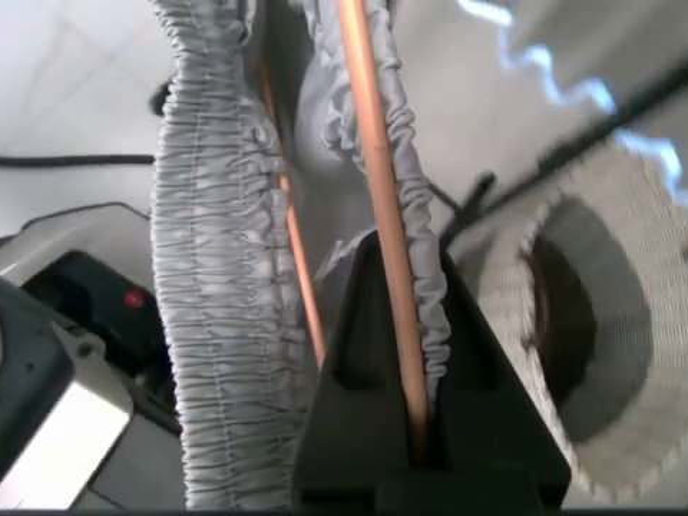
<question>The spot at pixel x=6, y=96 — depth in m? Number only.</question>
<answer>1.058</answer>
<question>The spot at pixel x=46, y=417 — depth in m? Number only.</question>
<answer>0.329</answer>
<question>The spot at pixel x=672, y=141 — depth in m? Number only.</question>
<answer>1.215</answer>
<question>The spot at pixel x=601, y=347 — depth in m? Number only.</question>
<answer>0.962</answer>
